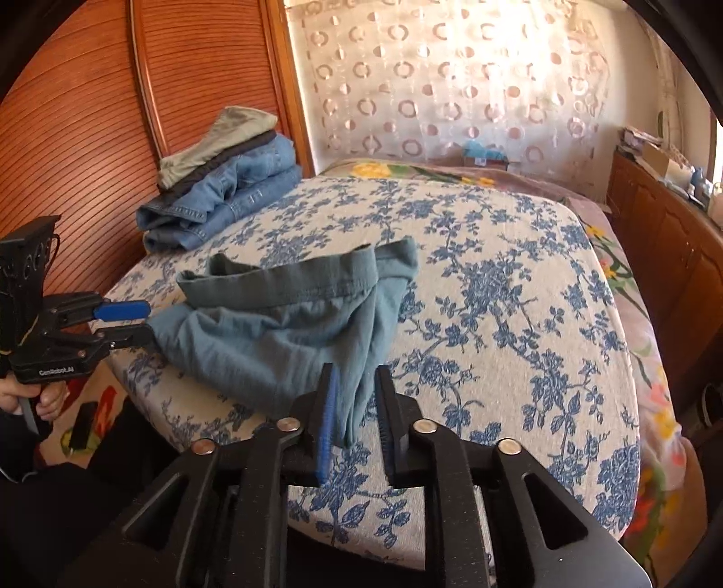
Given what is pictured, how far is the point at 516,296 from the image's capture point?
0.719ft

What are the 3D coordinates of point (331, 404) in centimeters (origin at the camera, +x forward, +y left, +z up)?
(9.0, 0.8, -3.5)

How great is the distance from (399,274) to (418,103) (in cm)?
201.0

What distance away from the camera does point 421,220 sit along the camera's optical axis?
33.6 cm

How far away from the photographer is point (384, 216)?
35.7 cm

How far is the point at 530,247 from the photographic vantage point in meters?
0.270

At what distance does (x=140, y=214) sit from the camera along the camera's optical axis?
0.361 m

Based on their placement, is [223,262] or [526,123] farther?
[526,123]

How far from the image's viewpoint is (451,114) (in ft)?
5.168

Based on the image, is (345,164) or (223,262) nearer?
(223,262)

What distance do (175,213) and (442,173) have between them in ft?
3.979

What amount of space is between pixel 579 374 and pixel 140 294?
0.509 meters

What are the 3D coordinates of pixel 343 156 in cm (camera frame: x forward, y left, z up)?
(216.1, 9.4, 122.6)

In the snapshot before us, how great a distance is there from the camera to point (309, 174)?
2.277 m

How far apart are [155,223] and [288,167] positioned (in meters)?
0.263

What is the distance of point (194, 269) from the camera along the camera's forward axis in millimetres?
334

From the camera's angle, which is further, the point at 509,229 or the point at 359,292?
the point at 509,229

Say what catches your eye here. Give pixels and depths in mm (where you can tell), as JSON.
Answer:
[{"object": "pants", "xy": [280, 335], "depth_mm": 187}, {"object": "wooden panel", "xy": [91, 136]}]
